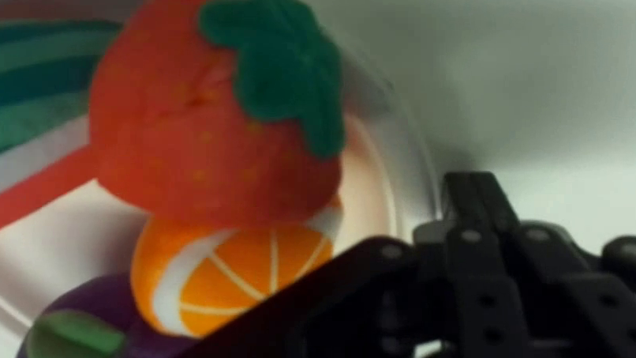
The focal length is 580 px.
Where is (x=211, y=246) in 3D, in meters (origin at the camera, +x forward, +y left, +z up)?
(0.135, 0.024, -0.015)

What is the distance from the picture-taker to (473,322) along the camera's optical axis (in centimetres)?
9.2

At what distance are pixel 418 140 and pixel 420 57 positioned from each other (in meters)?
0.024

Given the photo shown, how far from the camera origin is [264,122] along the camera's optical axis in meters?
0.119

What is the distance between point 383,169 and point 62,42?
90 mm

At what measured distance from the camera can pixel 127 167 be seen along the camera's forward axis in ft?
0.399

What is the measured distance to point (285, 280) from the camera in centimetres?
13.8

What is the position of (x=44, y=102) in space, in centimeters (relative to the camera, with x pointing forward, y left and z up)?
(12.9, 5.9, 1.7)

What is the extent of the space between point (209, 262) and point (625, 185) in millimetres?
128

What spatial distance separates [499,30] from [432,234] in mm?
60

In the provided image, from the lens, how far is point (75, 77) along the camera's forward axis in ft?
0.430

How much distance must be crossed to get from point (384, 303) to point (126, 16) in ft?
0.331

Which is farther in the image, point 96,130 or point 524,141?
point 524,141

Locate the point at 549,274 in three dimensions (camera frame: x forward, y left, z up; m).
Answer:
(0.109, -0.044, -0.018)

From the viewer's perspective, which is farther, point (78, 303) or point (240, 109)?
point (78, 303)

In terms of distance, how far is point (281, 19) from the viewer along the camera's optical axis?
121mm

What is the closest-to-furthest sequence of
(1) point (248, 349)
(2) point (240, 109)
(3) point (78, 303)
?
(1) point (248, 349), (2) point (240, 109), (3) point (78, 303)

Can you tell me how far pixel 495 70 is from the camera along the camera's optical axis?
16.0cm

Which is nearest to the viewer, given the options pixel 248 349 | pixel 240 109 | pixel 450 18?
pixel 248 349

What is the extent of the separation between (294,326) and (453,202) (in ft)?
0.212

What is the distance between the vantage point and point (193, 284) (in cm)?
13.6

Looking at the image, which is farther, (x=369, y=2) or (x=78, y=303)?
(x=78, y=303)

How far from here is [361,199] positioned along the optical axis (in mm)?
177
